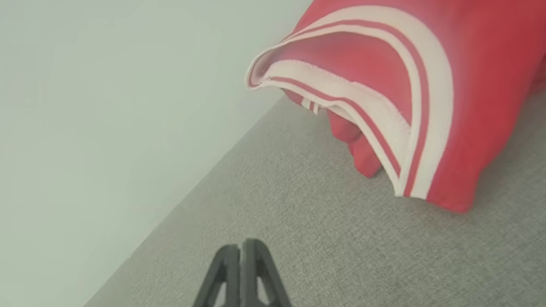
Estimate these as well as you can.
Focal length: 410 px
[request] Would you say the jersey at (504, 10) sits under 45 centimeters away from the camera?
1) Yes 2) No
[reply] 1) Yes
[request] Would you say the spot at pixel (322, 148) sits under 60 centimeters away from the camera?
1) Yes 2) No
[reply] 1) Yes
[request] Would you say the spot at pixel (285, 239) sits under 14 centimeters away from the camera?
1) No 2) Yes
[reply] 1) No
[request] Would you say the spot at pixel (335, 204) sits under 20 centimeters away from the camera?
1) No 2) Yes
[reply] 1) No
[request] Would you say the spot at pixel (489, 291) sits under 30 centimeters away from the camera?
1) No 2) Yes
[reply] 2) Yes
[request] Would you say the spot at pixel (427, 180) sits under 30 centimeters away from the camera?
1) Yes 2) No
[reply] 1) Yes
